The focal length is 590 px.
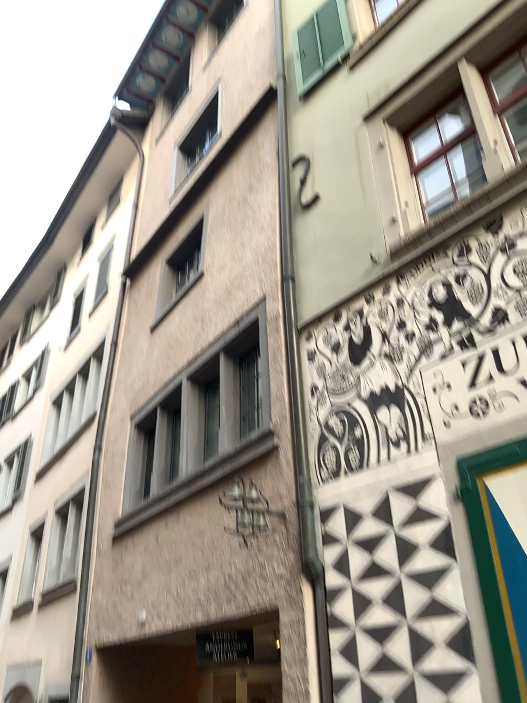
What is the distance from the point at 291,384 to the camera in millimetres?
4875

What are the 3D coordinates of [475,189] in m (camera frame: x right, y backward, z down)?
(1.48, -4.15, -1.13)

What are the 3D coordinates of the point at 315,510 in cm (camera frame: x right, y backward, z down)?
(37, -427, 117)

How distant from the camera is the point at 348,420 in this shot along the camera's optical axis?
430 centimetres

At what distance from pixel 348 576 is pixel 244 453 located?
1.19m

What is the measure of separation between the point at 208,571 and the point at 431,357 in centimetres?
265

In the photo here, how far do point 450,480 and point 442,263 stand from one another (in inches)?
59.1

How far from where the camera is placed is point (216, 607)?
16.0 feet

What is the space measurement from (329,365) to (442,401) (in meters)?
1.09

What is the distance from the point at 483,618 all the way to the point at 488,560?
30 cm

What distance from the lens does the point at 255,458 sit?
4551 mm

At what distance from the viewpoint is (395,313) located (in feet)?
14.0

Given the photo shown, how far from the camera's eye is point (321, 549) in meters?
4.12

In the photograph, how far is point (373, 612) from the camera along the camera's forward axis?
3.66 meters

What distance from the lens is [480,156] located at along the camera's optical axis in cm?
439

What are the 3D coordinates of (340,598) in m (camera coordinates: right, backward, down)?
(0.50, -3.89, 1.65)

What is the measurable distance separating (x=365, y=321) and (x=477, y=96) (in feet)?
6.41

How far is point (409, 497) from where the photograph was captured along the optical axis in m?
3.73
